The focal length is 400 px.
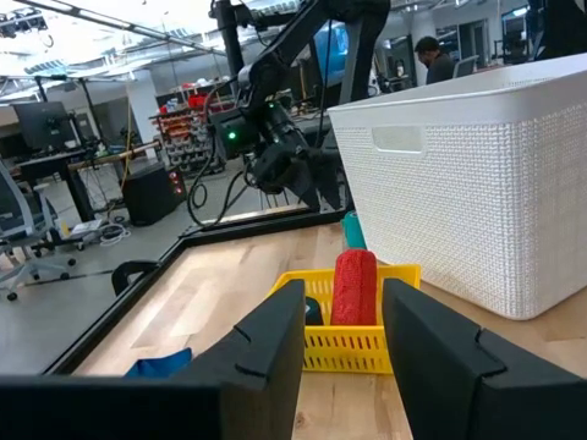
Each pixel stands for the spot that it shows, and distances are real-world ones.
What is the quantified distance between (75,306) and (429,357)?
318.4 centimetres

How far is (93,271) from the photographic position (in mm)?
3418

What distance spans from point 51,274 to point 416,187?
3991 mm

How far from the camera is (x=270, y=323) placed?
0.077 m

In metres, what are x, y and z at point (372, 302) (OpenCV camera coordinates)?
(0.074, 0.077, 0.367)

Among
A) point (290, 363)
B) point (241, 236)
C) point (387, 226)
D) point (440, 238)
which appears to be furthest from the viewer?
point (241, 236)

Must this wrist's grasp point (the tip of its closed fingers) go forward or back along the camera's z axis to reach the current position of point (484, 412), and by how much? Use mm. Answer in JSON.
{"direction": "back", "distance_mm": 53}

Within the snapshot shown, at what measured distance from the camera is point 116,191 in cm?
478.7

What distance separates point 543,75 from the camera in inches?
20.93

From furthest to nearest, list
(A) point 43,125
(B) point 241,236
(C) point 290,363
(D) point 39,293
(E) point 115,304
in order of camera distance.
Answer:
(A) point 43,125 > (D) point 39,293 > (B) point 241,236 > (E) point 115,304 > (C) point 290,363

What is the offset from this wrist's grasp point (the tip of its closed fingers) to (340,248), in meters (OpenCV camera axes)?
(0.063, 0.027, 0.541)

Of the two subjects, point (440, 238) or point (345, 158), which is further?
point (345, 158)

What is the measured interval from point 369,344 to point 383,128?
0.208 m

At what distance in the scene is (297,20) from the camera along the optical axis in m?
0.638

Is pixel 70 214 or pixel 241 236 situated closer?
pixel 241 236

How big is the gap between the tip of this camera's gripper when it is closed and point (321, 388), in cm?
26.5

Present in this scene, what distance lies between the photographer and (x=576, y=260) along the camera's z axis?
362mm

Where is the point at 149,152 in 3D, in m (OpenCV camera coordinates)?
(-1.785, -0.844, 5.002)

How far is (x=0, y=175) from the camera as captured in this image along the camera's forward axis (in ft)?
9.509

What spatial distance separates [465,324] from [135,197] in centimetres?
466.0

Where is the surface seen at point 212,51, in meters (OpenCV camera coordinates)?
(-1.038, -2.155, 5.122)

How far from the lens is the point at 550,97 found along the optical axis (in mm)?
292

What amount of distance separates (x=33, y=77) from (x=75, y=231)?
2.290m

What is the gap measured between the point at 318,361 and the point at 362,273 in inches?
3.57

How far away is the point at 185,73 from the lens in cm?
522.2

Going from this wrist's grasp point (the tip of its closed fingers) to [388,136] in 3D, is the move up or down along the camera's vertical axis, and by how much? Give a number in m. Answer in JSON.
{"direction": "up", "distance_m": 0.104}

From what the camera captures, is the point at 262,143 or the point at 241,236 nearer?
the point at 262,143
